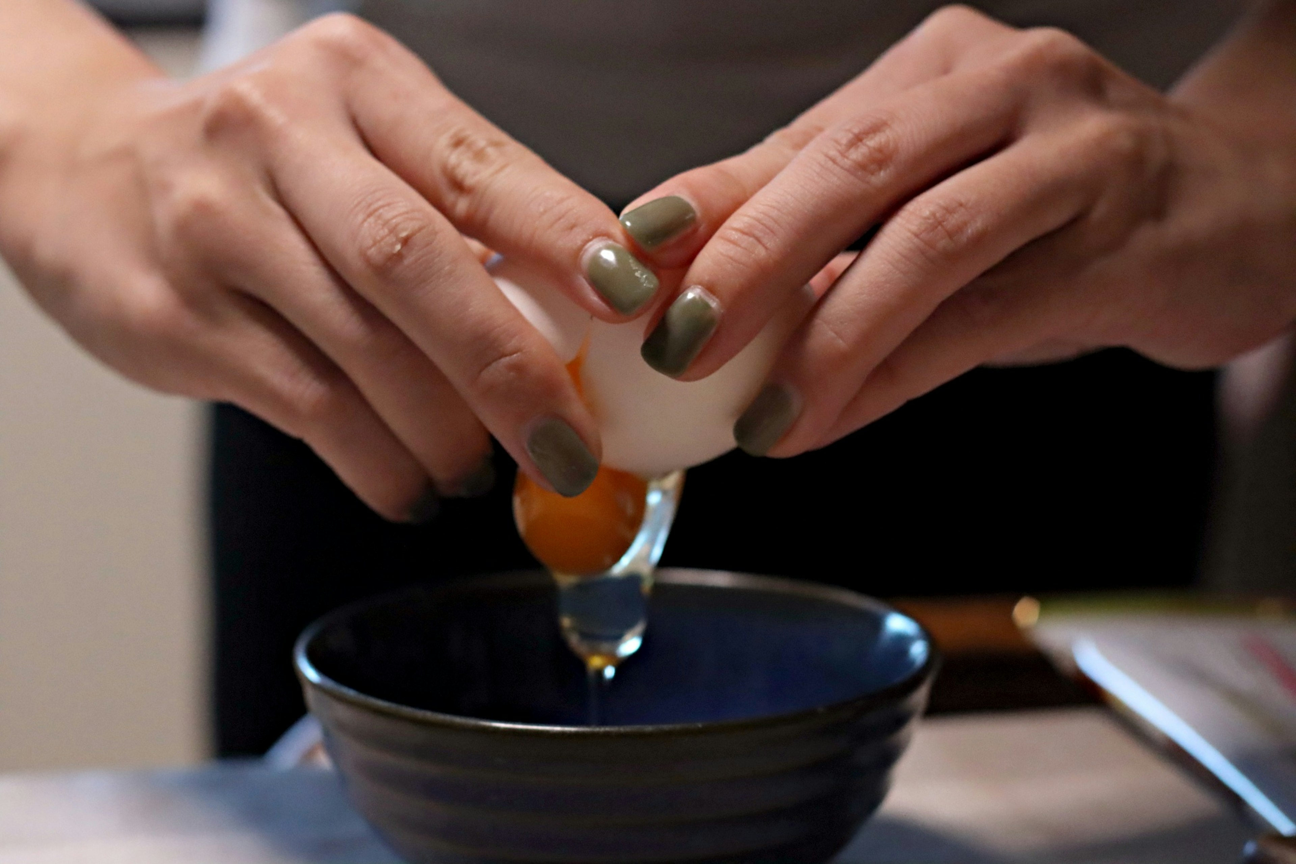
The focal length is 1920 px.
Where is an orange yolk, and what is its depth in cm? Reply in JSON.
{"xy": [581, 517], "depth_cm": 39.4}
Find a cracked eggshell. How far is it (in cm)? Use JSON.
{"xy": [640, 391], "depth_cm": 37.9}
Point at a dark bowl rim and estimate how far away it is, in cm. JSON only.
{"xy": [620, 733], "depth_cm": 35.1}
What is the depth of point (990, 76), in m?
0.399
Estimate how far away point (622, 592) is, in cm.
41.2
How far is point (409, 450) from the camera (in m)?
0.412
